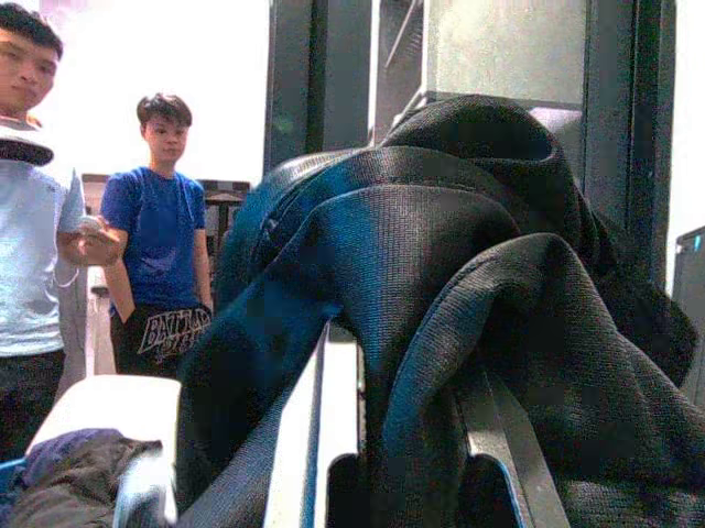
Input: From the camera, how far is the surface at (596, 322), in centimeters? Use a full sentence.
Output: Along the camera's viewing axis, the surface at (596, 322) is 8.6 centimetres out.
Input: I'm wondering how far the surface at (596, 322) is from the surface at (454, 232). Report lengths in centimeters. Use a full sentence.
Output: The distance of the surface at (454, 232) from the surface at (596, 322) is about 3.3 centimetres.
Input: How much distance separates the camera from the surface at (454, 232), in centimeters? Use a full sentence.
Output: In this image, the depth of the surface at (454, 232) is roughly 8.7 centimetres.
